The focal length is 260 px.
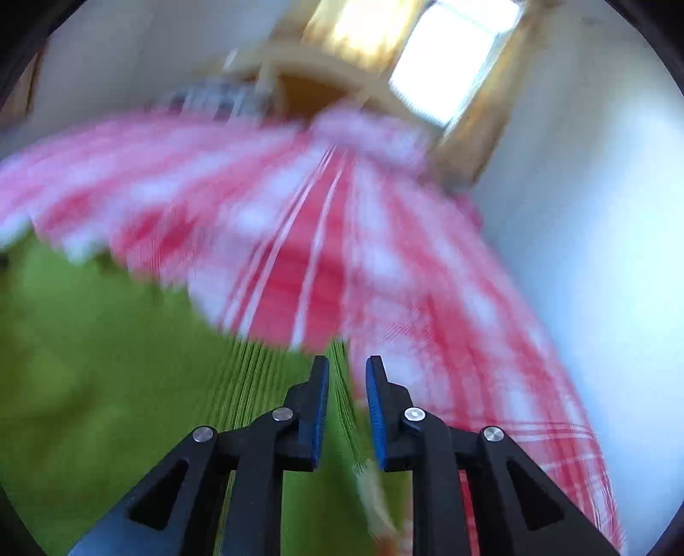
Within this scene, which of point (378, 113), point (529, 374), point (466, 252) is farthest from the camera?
point (378, 113)

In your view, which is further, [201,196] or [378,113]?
[378,113]

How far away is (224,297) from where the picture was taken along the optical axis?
190mm

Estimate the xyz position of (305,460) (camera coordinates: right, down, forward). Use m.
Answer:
(-0.011, 0.045, 0.061)

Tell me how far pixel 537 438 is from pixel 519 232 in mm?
1848

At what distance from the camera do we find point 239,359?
152 mm

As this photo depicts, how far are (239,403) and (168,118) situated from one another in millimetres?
952

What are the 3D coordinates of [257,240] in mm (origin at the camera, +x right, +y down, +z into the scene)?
(-89, -57, 256)

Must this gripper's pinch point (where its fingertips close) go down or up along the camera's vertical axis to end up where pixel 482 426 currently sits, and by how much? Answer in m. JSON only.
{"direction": "down", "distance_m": 0.078}

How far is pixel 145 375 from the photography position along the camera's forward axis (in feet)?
0.367

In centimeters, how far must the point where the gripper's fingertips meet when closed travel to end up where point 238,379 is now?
6.6

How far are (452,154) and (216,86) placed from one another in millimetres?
1333

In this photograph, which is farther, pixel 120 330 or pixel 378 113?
pixel 378 113

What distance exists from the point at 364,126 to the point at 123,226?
1081 millimetres

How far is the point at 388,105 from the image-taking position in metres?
1.172

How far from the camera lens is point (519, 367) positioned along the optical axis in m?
0.279

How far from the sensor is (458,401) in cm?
20.0

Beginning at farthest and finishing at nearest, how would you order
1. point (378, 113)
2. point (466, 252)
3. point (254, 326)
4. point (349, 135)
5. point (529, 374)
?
point (378, 113) > point (349, 135) > point (466, 252) > point (529, 374) > point (254, 326)

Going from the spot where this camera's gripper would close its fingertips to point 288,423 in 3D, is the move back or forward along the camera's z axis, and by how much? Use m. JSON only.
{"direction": "back", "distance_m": 0.058}

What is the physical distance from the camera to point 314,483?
0.356 feet

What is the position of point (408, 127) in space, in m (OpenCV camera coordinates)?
(0.302, -0.803, 1.050)

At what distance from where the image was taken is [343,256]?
29.6 centimetres

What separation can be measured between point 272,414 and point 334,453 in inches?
2.66

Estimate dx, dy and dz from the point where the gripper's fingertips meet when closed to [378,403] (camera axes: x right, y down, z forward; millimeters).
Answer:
(10, 0, -46)

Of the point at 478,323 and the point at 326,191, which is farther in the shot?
the point at 326,191

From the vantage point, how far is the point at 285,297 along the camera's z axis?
218 millimetres

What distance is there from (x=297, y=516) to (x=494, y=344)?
0.293 meters
